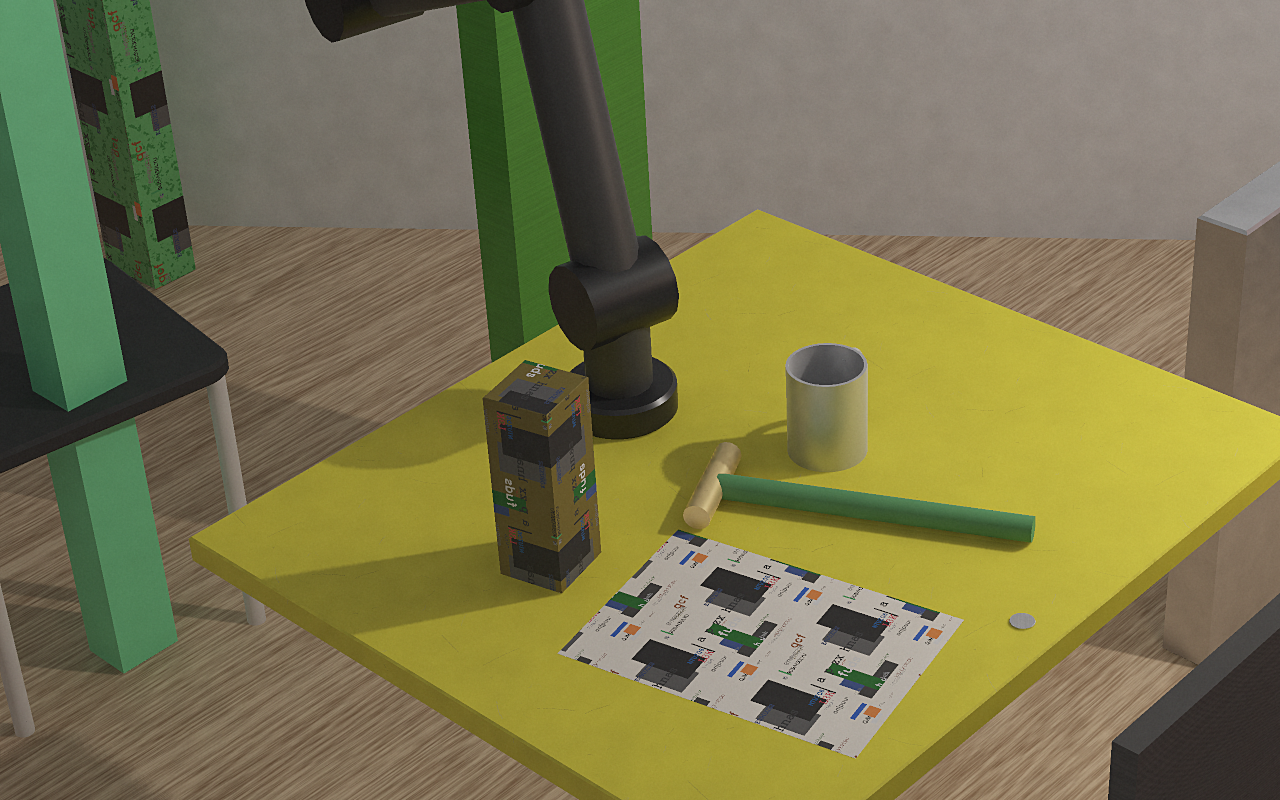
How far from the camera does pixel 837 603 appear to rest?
2.246m

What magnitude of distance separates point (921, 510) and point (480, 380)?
0.523 meters

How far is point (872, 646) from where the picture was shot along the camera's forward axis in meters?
2.193

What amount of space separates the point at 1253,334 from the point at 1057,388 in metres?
0.796

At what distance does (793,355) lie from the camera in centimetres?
241.7

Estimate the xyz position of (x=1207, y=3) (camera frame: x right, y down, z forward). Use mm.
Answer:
(971, -679, 4252)

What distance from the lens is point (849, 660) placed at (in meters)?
2.178

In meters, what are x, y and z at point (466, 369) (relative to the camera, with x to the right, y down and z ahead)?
(-0.298, -0.052, 4.262)

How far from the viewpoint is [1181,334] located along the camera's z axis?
13.902 ft

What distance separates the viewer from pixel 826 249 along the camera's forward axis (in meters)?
2.785

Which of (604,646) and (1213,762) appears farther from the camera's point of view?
(604,646)

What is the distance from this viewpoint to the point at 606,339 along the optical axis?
2.427 meters

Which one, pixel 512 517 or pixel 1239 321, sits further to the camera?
pixel 1239 321

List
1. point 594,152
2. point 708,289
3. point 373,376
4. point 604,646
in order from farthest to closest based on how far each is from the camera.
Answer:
1. point 373,376
2. point 708,289
3. point 594,152
4. point 604,646

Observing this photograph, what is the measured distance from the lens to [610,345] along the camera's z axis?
8.044 ft

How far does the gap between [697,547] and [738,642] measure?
5.82 inches

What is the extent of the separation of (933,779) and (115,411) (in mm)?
1210

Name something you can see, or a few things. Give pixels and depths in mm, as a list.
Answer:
- hammer (842, 503): 2342 mm
- coin (1022, 621): 2208 mm
